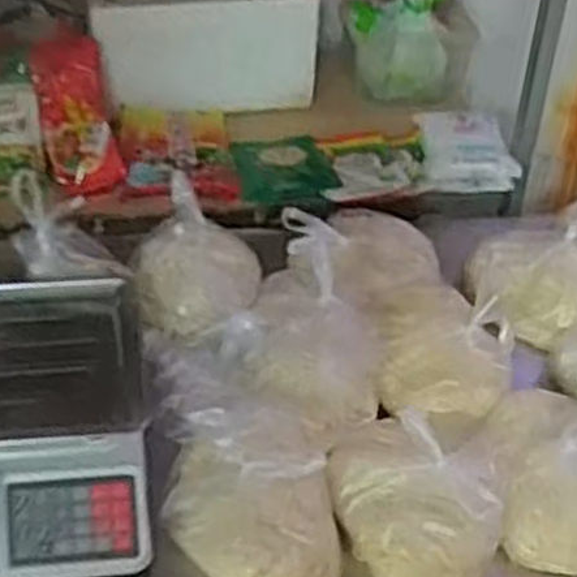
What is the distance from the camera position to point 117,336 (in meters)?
0.981

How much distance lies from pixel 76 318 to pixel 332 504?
313 millimetres

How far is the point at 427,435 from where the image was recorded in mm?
926

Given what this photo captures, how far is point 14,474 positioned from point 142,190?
0.562 meters

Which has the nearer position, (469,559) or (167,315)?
(469,559)

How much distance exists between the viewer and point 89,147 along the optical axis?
4.563 ft

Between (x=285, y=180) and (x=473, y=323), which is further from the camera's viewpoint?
(x=285, y=180)

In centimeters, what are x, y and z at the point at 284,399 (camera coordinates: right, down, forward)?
(-0.4, 11.2, 101.5)

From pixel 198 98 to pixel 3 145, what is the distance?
392mm

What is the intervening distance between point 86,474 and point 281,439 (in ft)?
0.632

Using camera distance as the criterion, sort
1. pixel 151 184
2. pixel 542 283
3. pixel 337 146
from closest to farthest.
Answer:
pixel 542 283
pixel 151 184
pixel 337 146

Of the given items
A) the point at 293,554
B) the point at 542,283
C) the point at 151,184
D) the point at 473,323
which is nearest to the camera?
the point at 293,554

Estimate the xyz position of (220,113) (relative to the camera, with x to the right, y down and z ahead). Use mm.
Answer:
(-102, -256, 1550)

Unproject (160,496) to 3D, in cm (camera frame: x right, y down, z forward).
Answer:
(-11.9, 19.4, 92.5)

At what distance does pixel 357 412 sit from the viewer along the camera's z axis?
102.9 centimetres

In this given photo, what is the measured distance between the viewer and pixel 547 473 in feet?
3.099

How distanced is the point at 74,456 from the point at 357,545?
0.275m

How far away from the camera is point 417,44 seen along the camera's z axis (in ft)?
5.368

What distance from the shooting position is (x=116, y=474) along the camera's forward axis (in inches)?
35.88

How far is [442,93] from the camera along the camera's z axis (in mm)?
1681

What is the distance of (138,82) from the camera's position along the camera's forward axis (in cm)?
161.2

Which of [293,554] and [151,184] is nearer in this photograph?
[293,554]

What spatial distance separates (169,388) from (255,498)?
0.503 feet
